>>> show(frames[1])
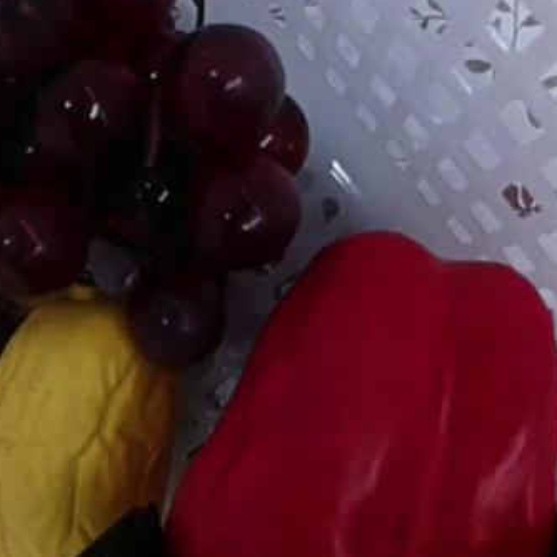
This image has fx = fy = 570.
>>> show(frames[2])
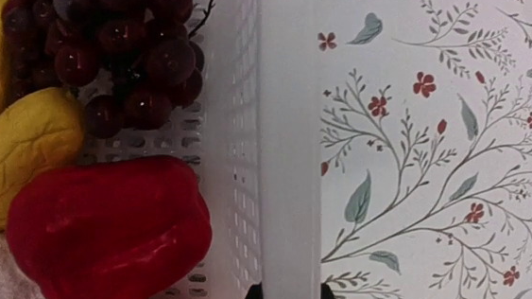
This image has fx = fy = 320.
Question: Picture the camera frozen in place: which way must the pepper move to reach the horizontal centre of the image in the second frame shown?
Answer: right

